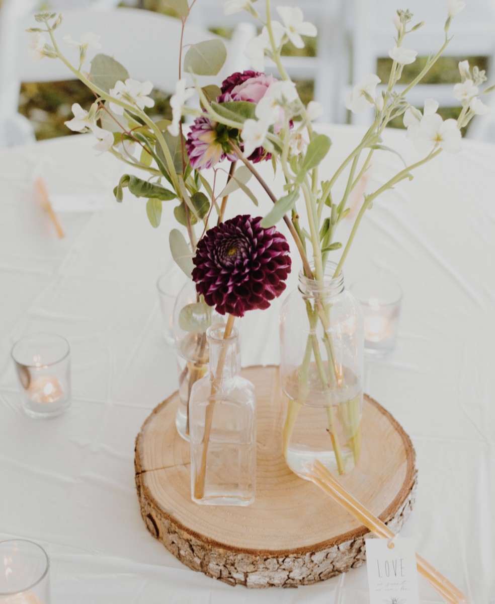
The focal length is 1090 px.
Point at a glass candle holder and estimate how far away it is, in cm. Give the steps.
Position in the image: (43, 374)
Endpoints: (39, 333), (47, 417)
Size in the image = √((47 − 39)² + (417 − 333)²) = 84 px
Actual size ≈ 7.8 cm
Distance = focal length × actual size ÷ size in the image = 1090 × 7.8 ÷ 84 = 101.2 cm
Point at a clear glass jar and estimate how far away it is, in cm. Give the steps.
Position in the image: (322, 374)
Endpoints: (327, 263), (332, 472)
Size in the image = √((332 − 327)² + (472 − 263)²) = 209 px
Actual size ≈ 16.5 cm
Distance = focal length × actual size ÷ size in the image = 1090 × 16.5 ÷ 209 = 86.1 cm
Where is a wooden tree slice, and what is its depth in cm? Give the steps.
Position in the image: (280, 502)
Endpoints: (140, 502), (413, 495)
Size in the image = √((413 − 140)² + (502 − 495)²) = 273 px
Actual size ≈ 22.2 cm
Distance = focal length × actual size ÷ size in the image = 1090 × 22.2 ÷ 273 = 88.6 cm
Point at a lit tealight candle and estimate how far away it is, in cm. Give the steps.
Position in the image: (45, 389)
Endpoints: (26, 391), (61, 387)
Size in the image = √((61 − 26)² + (391 − 387)²) = 35 px
Actual size ≈ 3.3 cm
Distance = focal length × actual size ÷ size in the image = 1090 × 3.3 ÷ 35 = 102.8 cm
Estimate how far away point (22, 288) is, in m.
1.190
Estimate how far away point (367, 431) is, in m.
0.959
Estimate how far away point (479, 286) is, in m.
1.178
